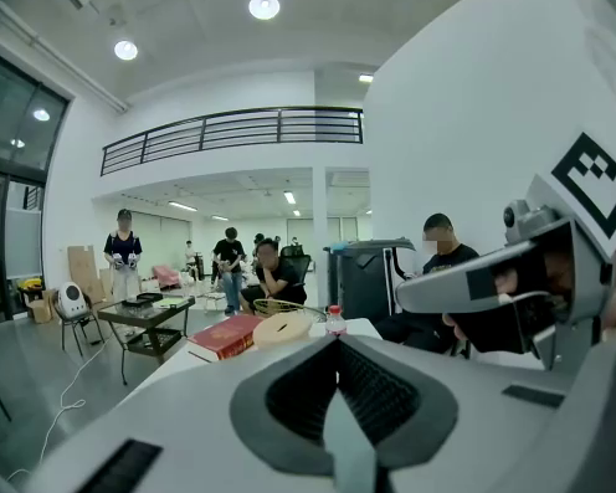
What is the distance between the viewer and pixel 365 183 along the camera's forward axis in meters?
4.004

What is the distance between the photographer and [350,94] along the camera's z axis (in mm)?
3948

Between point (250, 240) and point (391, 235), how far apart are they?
5.221 meters

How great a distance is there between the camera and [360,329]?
66.4 centimetres

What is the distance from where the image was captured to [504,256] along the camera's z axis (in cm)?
7.7

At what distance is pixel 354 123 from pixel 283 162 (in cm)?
157.7

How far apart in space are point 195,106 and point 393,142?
13.467 ft

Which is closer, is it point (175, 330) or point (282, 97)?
point (175, 330)

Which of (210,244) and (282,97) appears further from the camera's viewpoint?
(210,244)

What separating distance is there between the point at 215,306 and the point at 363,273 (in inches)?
116.54

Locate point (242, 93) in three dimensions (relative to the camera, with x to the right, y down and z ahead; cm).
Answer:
(-145.2, -315.8, 324.1)

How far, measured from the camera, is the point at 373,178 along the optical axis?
275.4cm

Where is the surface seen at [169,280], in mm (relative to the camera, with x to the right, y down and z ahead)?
(-4457, 1066, 5425)

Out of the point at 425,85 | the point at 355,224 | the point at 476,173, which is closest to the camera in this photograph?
the point at 476,173

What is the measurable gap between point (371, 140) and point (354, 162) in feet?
1.472

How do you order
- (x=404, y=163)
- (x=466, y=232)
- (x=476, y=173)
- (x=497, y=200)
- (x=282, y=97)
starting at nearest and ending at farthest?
(x=497, y=200)
(x=476, y=173)
(x=466, y=232)
(x=404, y=163)
(x=282, y=97)

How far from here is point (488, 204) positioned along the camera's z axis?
2.556 feet

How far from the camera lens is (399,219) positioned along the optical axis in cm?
195.9

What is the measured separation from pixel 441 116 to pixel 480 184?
2.278 feet

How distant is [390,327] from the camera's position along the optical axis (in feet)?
3.368

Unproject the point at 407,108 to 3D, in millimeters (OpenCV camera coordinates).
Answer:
(994, -1447, 1509)

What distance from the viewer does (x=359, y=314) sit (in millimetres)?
1414

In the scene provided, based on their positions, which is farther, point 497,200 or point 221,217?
point 221,217
